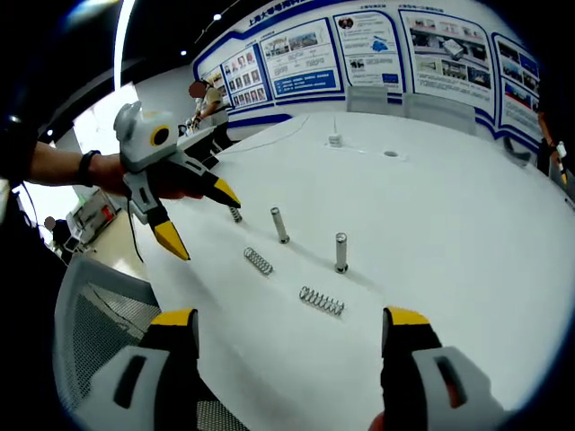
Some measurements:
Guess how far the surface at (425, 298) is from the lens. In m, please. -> Close to 0.165 m.
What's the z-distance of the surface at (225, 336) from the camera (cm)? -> 18.5 cm.
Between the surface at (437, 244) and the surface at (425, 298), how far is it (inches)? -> Roughly 3.6 in.
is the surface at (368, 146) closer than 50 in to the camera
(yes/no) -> yes
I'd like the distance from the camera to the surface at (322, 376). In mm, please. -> Its depth is about 135 mm.
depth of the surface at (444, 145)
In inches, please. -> 18.0 in or so.
